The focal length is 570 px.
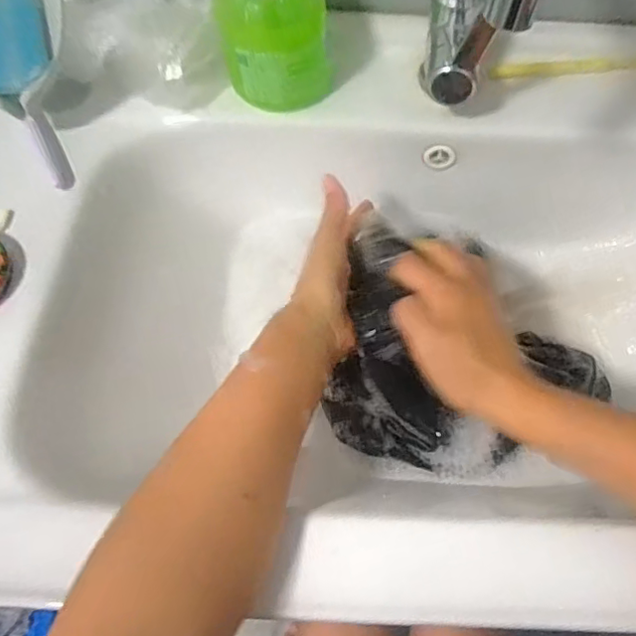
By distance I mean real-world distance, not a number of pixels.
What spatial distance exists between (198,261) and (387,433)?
216 millimetres

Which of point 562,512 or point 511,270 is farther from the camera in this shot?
point 511,270

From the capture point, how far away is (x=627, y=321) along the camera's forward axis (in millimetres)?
481

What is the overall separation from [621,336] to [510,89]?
239 millimetres

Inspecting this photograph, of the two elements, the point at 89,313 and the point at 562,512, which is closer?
the point at 562,512

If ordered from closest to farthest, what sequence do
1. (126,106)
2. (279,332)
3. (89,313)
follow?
(279,332) → (89,313) → (126,106)

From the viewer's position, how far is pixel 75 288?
0.43 m

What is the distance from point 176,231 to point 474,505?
319 millimetres

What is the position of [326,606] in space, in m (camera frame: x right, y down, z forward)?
(0.005, 0.153, 0.299)

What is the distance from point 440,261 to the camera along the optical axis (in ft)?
1.26

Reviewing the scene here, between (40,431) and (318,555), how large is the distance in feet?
0.63

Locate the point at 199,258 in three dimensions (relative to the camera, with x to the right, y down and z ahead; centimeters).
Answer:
(-9.8, -4.9, 49.7)

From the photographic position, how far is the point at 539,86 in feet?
1.56

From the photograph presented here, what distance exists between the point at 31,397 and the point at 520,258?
42.1cm

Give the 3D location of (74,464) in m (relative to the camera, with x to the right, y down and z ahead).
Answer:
(-0.152, 0.093, 0.381)

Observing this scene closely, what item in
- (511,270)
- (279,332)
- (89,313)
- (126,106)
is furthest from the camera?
(511,270)

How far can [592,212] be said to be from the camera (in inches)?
19.54

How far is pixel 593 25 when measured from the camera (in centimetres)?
47.9

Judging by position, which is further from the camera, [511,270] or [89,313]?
[511,270]

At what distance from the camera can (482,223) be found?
0.53 m

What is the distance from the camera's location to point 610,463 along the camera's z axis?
0.30 meters

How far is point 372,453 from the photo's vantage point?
1.369 ft

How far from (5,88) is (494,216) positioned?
40.7 centimetres
